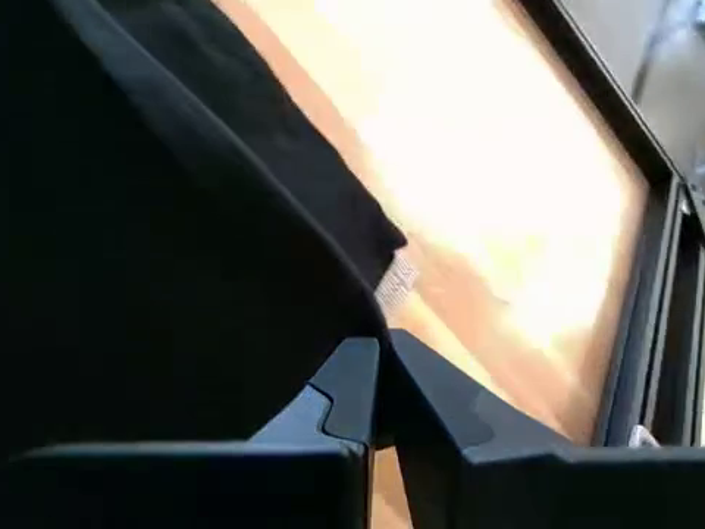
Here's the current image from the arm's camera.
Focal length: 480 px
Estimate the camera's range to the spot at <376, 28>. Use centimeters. 29 centimeters
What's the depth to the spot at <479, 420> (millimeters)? 64 millimeters
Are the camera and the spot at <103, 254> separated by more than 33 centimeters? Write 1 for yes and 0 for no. 0
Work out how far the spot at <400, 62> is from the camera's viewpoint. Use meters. 0.29 meters
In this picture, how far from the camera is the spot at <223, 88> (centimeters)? 20 centimeters
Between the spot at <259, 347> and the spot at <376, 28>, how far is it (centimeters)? 21 centimeters
